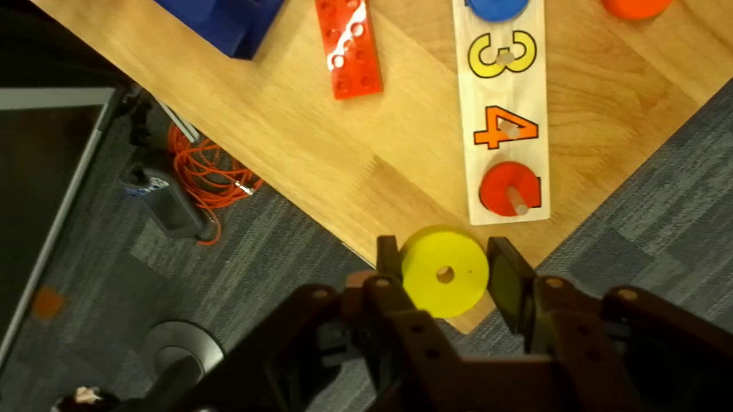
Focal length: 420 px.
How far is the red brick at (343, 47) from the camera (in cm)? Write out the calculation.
True size: about 3.3 cm
Edge pixels: (324, 51), (374, 41)
Size in pixels = sqrt((374 - 324)^2 + (51 - 41)^2) = 51 px
Distance = focal length * true size / size in pixels = 420 * 3.3 / 51 = 27.2 cm
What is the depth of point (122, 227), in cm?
140.2
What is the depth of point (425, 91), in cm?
28.6
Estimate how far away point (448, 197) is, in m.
0.305
